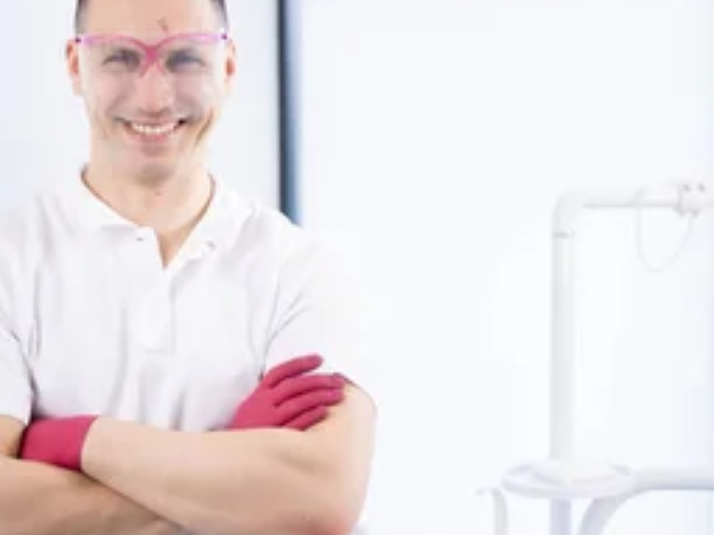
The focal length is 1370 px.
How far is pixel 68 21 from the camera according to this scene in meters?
3.65

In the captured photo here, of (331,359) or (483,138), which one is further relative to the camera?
(483,138)

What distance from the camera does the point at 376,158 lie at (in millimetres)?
3800

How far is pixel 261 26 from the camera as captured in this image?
3.85 meters

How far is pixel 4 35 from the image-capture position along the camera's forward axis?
348 cm

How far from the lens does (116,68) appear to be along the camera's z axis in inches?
54.8

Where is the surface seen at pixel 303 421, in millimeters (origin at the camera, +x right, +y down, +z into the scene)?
(-53, 153, 1356)

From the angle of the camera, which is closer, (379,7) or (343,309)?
(343,309)

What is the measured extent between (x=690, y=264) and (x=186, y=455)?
2.45m

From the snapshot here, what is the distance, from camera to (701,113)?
3.48 metres

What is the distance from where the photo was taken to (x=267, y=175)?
3907 mm

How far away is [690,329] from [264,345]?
90.5 inches

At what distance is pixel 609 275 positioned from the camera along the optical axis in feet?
11.8

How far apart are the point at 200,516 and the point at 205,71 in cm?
45

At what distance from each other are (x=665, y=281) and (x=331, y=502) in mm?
2357

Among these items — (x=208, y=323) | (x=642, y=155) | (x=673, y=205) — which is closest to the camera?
(x=208, y=323)

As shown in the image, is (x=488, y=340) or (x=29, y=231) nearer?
(x=29, y=231)

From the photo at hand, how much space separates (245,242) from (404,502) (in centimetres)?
246

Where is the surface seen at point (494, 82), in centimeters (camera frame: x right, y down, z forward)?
(36, -49, 365)

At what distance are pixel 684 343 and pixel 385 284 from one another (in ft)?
2.70

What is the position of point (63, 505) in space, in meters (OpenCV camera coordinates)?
(-0.28, 0.22, 1.27)

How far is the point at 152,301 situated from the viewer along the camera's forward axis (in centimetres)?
139

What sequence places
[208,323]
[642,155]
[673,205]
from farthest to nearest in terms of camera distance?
[642,155], [673,205], [208,323]
